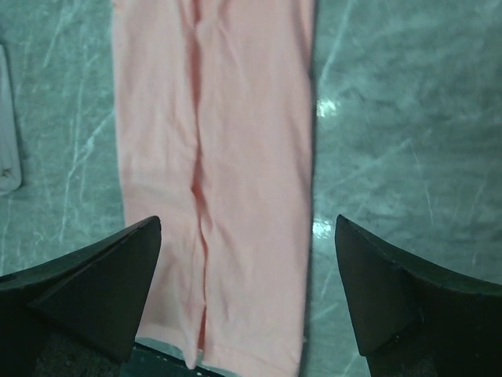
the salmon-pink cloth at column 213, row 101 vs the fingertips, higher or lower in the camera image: higher
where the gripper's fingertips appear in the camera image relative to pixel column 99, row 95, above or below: below
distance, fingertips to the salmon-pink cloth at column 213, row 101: 18.9 centimeters
